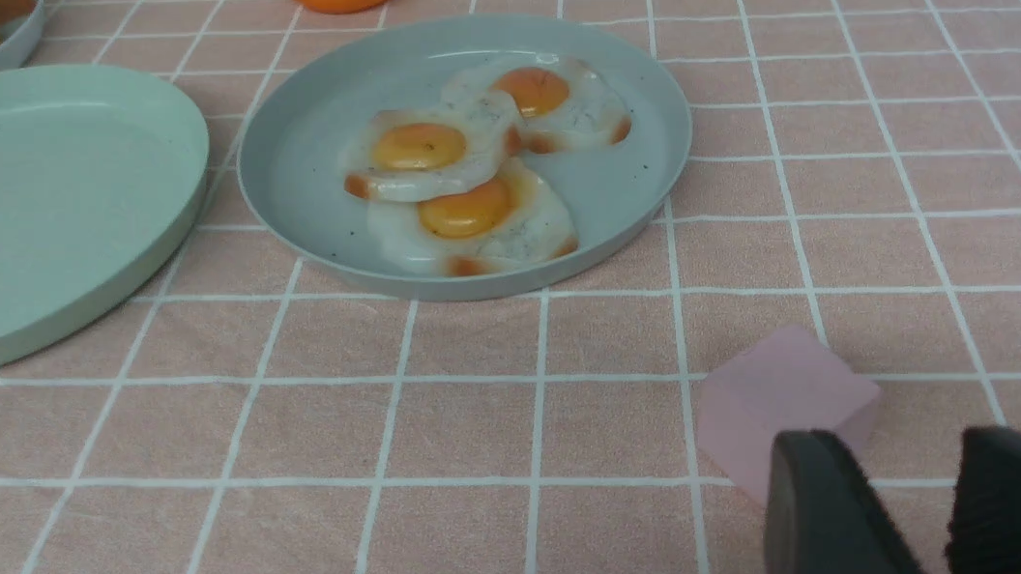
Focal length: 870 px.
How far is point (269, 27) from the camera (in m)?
0.473
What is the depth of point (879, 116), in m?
0.387
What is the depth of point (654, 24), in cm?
45.7
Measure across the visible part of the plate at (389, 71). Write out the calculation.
Real span ≈ 18.4 cm
Edges: (241, 191), (690, 126)
Span in the image = sqrt((690 - 241)^2 + (191 - 126)^2) = 454 px
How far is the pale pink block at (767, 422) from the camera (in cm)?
24.8
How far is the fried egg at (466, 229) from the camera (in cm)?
33.7
